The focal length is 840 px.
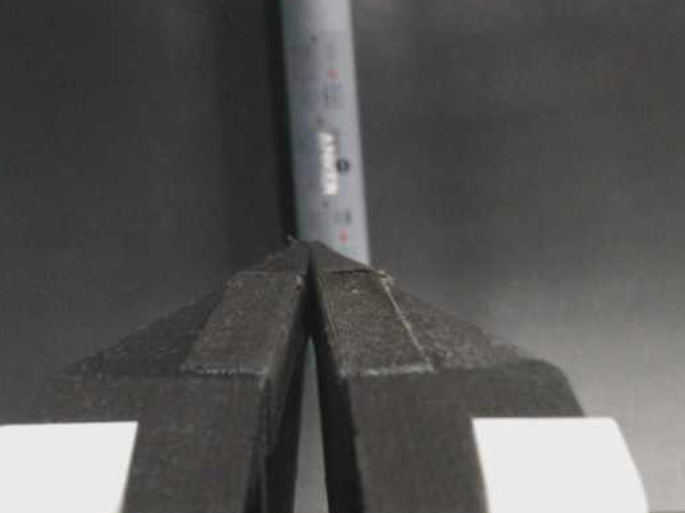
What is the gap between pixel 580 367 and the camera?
28.0cm

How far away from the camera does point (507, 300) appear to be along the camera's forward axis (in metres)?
0.280

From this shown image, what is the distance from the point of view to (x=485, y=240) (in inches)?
11.09

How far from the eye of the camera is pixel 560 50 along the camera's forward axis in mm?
283

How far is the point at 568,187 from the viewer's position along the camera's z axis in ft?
0.927

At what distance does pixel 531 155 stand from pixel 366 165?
55 mm

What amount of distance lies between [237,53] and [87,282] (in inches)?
3.59

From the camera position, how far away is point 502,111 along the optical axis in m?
0.283

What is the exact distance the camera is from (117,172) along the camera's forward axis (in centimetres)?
27.9

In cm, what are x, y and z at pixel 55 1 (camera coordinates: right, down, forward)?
(-9.5, -8.5, 27.3)

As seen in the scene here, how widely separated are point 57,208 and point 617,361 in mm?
193

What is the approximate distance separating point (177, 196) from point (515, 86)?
120mm

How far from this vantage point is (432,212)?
0.283m

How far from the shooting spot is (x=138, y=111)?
278 mm

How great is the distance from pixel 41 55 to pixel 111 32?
0.025 m

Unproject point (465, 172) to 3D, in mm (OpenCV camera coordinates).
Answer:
(41, -28, 283)

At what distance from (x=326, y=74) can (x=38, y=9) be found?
103 millimetres

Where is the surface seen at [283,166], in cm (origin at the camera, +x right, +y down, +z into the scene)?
(-2.0, -3.0, 27.8)
